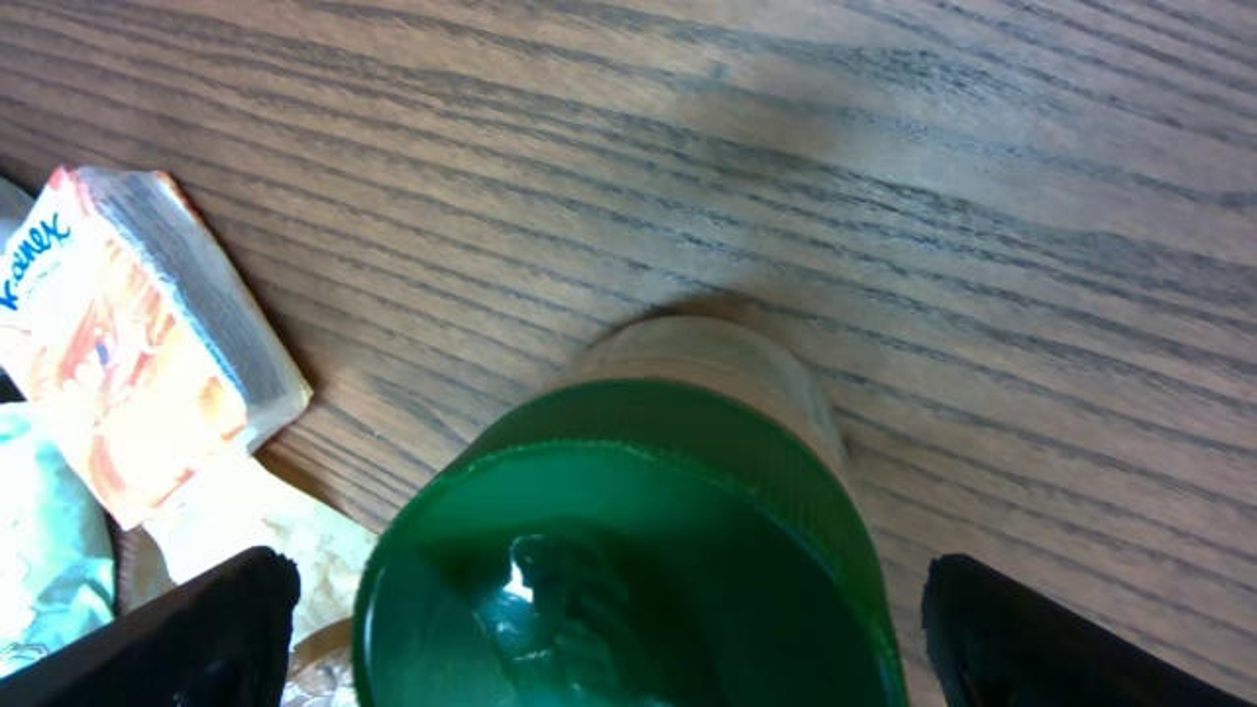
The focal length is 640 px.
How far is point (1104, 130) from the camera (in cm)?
12.1
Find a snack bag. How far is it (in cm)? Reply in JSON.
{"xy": [146, 360], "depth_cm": 14.7}
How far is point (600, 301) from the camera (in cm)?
15.1
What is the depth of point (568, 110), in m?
0.143
